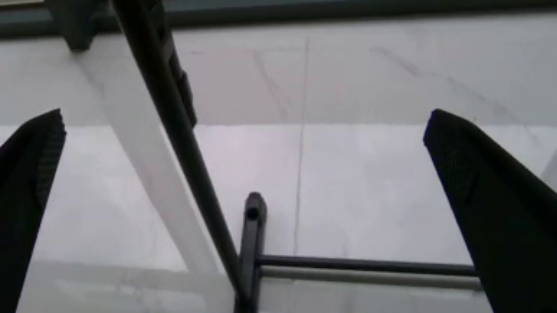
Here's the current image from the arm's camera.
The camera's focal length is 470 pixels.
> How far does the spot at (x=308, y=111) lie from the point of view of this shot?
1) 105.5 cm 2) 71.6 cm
1
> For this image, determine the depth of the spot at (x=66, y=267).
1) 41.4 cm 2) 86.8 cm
2
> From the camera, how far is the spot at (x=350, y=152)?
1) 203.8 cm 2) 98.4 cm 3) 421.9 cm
2
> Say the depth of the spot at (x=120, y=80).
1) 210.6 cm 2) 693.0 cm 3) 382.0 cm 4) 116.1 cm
4
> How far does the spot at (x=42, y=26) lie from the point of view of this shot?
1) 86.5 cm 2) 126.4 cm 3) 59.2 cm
2
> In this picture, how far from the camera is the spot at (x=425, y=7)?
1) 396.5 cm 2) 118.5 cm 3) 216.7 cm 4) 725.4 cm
2
